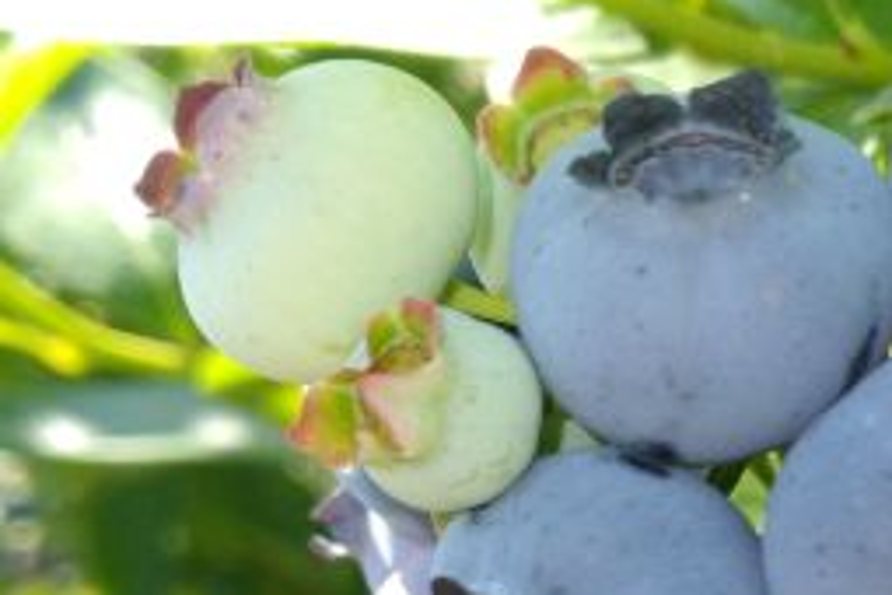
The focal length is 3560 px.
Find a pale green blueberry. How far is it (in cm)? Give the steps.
Location: (313, 208)
Endpoints: (187, 302), (449, 106)
Apparent size = √((449 − 187)² + (302 − 106)²) = 327 px
True size ≈ 1.3 cm
Distance = focal length × true size / apparent size = 3560 × 1.3 / 327 = 14.2 cm
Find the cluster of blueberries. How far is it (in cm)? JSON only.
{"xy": [823, 568], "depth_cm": 12.7}
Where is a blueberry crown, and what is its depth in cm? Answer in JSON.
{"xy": [690, 141], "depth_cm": 13.3}
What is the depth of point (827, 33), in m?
0.187
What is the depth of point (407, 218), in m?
0.142
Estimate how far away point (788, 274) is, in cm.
13.2
